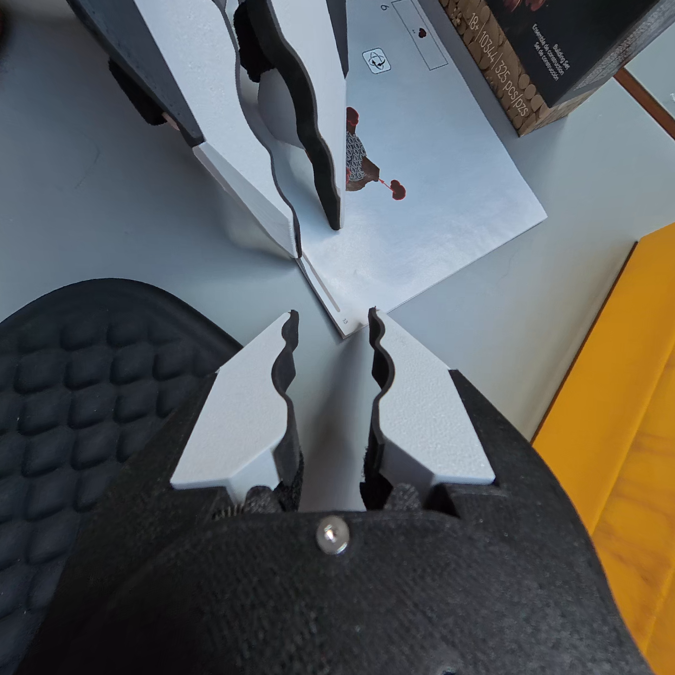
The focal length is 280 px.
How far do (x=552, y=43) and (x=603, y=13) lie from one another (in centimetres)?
2.5

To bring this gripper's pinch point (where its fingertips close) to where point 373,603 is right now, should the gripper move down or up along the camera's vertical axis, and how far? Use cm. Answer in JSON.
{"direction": "down", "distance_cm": 5.3}

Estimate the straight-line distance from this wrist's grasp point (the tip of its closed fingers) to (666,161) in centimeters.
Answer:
32.6

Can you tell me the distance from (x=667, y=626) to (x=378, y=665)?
0.384ft

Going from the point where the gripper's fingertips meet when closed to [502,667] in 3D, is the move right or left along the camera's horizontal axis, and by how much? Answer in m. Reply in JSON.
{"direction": "right", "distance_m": 0.023}

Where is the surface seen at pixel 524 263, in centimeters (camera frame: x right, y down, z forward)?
(12.9, -5.1, 19.6)

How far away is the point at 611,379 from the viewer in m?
0.160

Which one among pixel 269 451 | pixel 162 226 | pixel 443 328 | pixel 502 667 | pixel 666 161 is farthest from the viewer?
pixel 666 161

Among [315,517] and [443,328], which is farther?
[443,328]

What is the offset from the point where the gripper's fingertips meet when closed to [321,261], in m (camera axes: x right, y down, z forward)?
(-0.008, -0.031, 0.011)

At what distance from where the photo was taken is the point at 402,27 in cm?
19.9

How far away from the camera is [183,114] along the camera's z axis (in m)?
0.097

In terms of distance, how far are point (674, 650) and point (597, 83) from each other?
29.3 centimetres

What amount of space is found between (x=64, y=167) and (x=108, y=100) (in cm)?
4.4

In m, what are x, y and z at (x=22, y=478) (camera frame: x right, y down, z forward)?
(-0.120, 0.054, 0.107)

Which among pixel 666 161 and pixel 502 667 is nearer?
pixel 502 667

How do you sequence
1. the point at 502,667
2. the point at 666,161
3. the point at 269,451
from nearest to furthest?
the point at 502,667 < the point at 269,451 < the point at 666,161

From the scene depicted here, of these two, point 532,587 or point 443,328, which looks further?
point 443,328

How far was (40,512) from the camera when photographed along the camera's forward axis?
0.107 metres

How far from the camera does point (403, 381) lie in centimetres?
9.0

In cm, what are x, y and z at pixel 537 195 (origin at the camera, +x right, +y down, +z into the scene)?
(14.5, -10.3, 20.6)

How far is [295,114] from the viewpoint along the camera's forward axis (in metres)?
0.142

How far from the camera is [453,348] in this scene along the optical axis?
175 millimetres

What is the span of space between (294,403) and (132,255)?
0.365 ft

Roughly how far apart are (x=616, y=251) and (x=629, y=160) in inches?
3.36

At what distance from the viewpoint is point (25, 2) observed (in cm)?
14.8

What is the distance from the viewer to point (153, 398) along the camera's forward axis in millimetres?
121
